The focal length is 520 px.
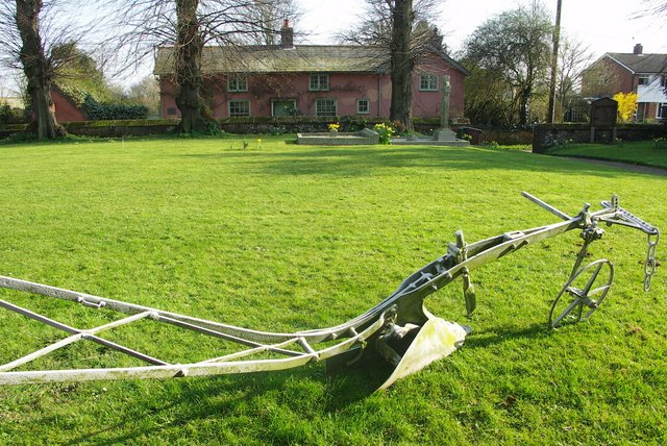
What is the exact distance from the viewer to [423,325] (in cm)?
342

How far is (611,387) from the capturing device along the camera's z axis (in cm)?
331

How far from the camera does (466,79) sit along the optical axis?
1742 inches

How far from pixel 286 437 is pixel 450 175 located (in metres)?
10.2

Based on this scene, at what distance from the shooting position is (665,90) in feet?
95.4

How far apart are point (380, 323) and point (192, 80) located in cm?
3037

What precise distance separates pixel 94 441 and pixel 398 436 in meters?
1.65

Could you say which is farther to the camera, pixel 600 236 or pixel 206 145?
pixel 206 145

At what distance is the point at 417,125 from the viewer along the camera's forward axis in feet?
124

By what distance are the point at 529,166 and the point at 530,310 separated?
1097cm

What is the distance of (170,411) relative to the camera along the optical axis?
3070 mm

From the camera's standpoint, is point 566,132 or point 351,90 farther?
point 351,90

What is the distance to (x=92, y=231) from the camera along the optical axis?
7.18 m

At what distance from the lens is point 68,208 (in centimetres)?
880

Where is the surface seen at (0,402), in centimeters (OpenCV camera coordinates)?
(-199, 107, 311)

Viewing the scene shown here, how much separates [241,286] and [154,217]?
3.63 meters

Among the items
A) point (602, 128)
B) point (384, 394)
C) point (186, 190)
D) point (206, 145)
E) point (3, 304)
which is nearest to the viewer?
point (3, 304)

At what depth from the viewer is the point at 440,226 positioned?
741 cm

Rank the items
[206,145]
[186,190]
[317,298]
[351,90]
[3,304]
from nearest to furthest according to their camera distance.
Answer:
[3,304], [317,298], [186,190], [206,145], [351,90]

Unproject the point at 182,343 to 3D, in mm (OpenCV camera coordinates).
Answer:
(-1112, 889, 3850)

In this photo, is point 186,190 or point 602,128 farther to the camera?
point 602,128

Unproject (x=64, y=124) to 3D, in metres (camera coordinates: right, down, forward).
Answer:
(-18.01, -6.58, 34.84)

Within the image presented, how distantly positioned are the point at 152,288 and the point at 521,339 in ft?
11.0
